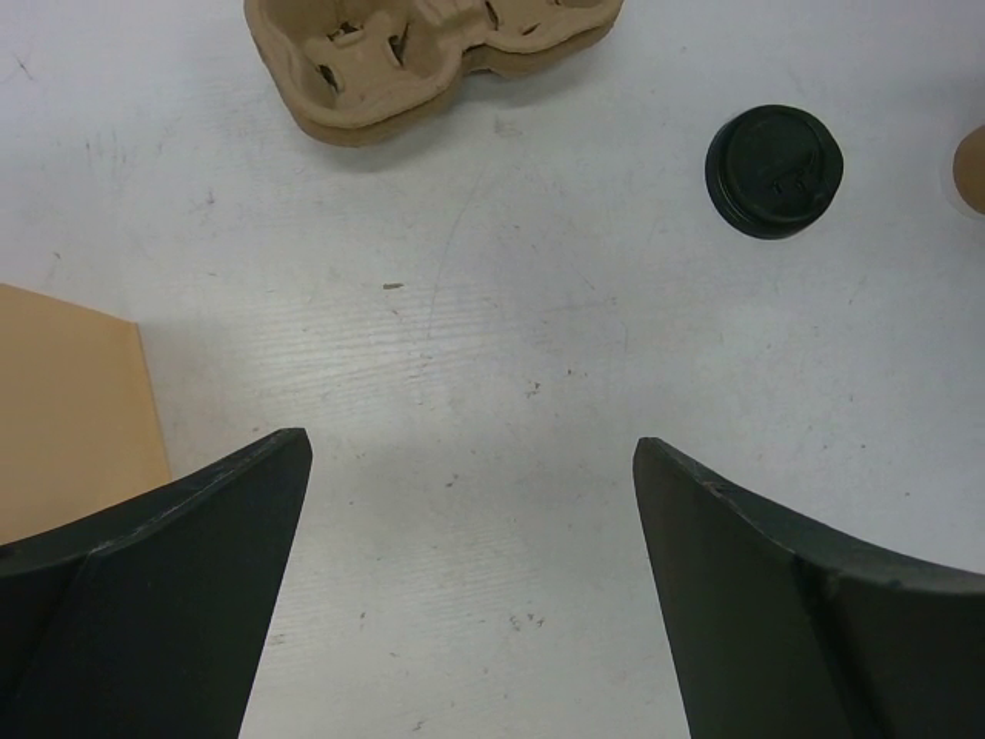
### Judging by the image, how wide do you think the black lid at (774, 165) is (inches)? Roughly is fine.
4

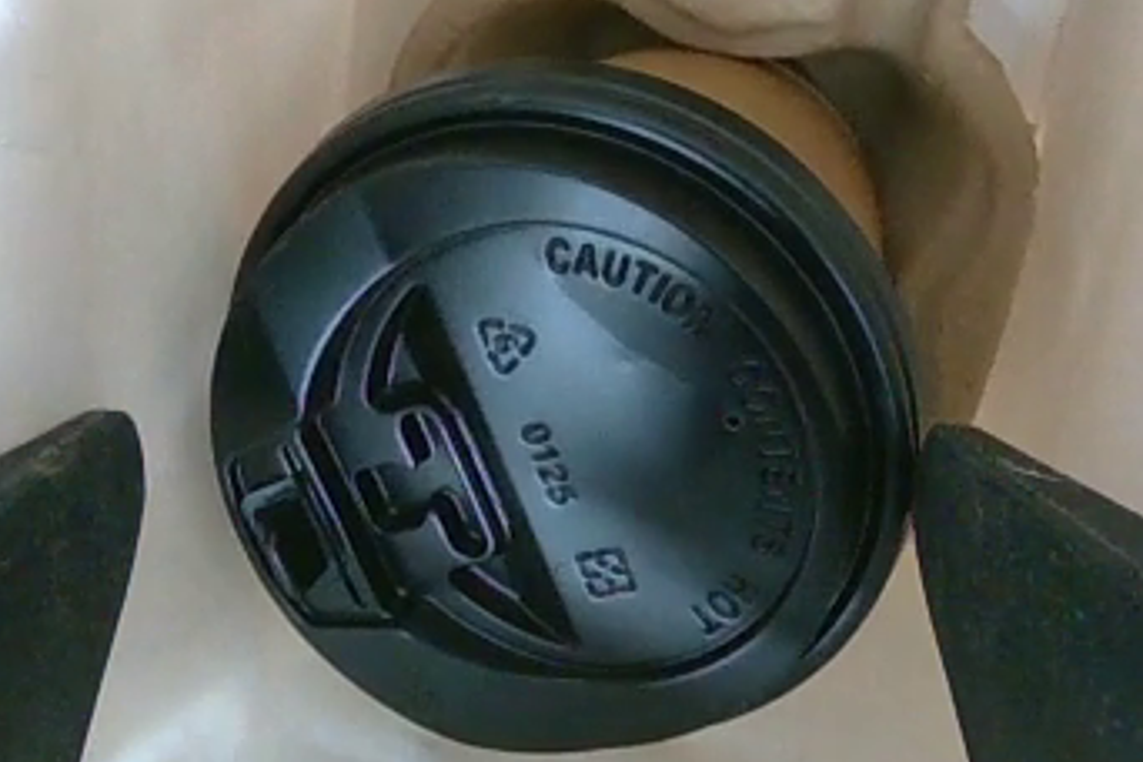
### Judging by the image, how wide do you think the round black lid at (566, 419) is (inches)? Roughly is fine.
3

